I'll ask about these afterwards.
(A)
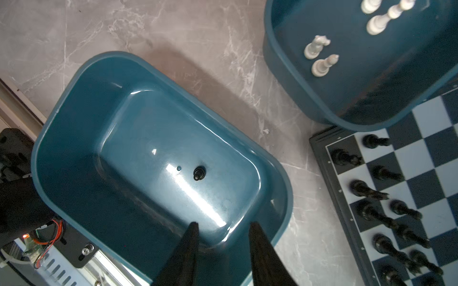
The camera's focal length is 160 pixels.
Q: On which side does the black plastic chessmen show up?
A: right
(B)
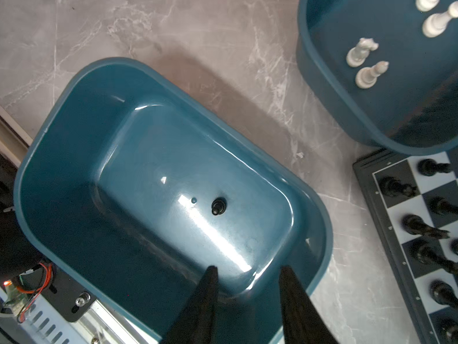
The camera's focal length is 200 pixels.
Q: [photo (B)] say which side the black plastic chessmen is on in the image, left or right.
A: right
